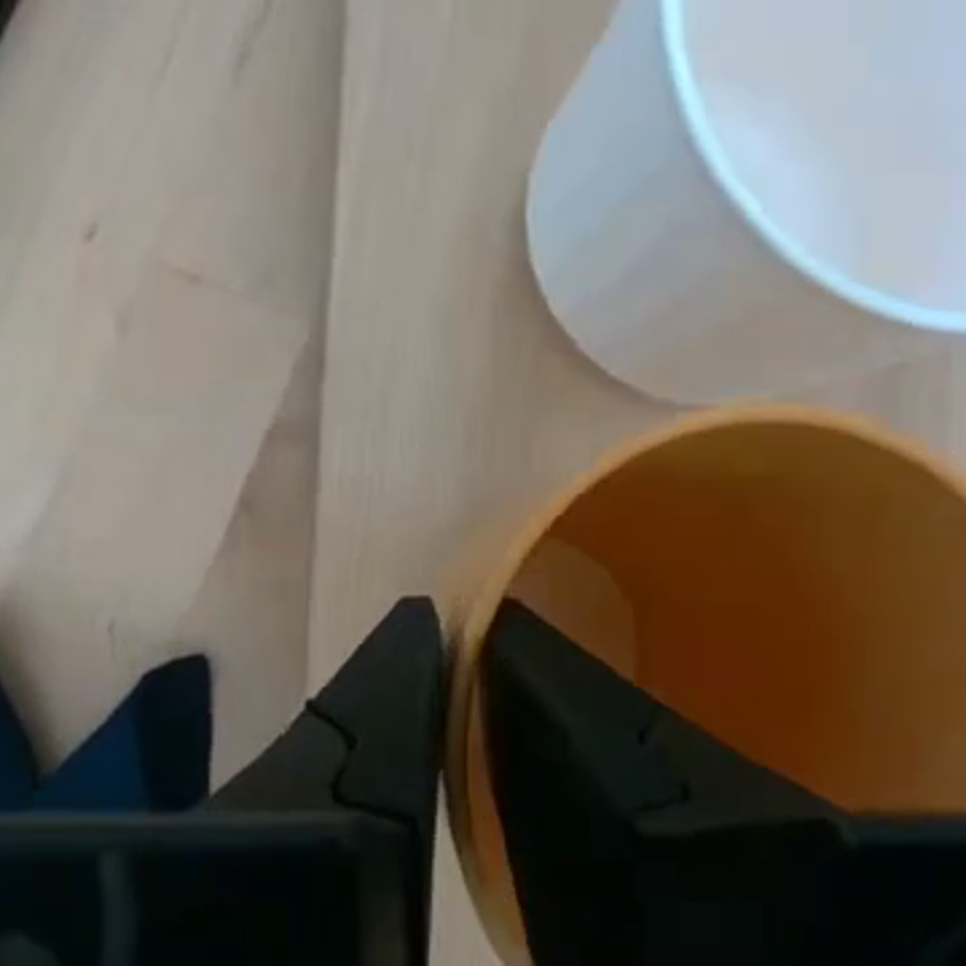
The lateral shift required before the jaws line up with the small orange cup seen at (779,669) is 62 mm to the right.
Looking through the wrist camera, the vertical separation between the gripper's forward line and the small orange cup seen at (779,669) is 28 mm down.
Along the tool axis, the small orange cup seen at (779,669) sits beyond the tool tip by 40 mm.
